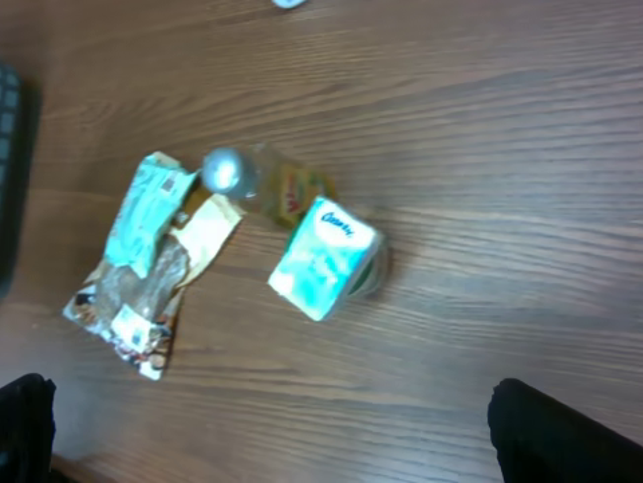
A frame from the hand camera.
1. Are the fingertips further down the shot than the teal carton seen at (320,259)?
yes
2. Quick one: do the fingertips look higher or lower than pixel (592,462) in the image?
higher
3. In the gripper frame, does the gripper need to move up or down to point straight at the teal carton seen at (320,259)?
down
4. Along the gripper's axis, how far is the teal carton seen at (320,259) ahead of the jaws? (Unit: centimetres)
19.8 centimetres
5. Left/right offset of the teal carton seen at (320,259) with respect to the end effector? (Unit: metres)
right 0.025 metres
